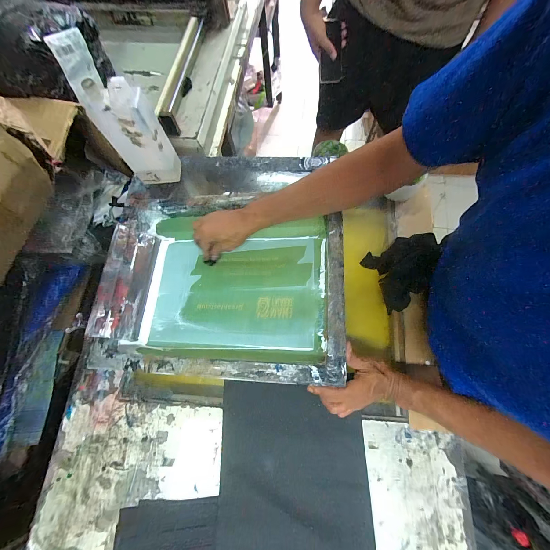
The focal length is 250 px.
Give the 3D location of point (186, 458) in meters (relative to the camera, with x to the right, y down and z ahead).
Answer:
(-0.156, 0.323, 0.437)

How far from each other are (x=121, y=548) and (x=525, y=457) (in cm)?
58.7

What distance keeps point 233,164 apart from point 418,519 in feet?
2.55

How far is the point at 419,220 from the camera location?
21.59 inches

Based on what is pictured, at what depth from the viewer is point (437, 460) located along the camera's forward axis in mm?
418

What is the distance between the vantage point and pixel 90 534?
40.5 cm

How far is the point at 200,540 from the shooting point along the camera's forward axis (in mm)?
391

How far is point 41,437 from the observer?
592 millimetres

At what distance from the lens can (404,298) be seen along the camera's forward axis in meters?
0.49

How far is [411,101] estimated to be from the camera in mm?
292

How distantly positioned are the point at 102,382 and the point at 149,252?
0.870 ft

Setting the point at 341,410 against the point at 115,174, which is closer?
the point at 341,410

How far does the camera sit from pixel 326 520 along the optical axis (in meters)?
0.40

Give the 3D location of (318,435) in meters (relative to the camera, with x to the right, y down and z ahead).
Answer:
(0.079, 0.288, 0.447)

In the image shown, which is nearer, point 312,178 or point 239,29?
point 312,178

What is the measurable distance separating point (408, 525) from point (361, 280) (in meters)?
0.42

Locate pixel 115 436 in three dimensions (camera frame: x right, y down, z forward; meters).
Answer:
(-0.287, 0.292, 0.448)

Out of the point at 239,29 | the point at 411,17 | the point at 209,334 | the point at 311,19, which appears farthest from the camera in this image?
the point at 239,29

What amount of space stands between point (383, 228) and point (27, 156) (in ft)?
2.14

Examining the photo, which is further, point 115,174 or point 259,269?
point 115,174

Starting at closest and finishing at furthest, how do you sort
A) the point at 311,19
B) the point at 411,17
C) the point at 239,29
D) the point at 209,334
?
1. the point at 209,334
2. the point at 411,17
3. the point at 311,19
4. the point at 239,29

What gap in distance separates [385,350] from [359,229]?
27.6 centimetres

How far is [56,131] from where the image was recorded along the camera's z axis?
21.25 inches
